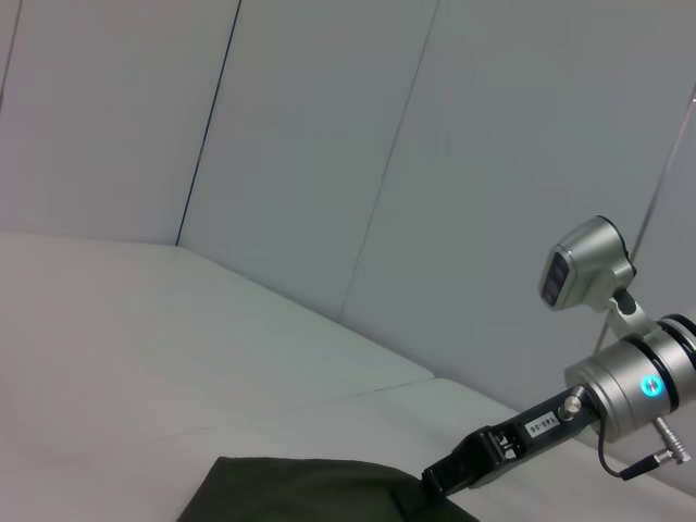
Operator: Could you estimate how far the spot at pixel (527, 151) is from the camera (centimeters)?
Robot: 91.6 cm
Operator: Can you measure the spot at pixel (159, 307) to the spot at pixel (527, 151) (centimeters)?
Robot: 53.9 cm
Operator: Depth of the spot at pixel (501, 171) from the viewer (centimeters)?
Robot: 93.6 cm
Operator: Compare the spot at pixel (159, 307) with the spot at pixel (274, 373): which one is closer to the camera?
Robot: the spot at pixel (274, 373)
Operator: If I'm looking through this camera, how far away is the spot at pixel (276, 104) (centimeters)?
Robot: 114.8 cm
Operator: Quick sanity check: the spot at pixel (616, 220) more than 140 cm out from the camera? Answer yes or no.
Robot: no
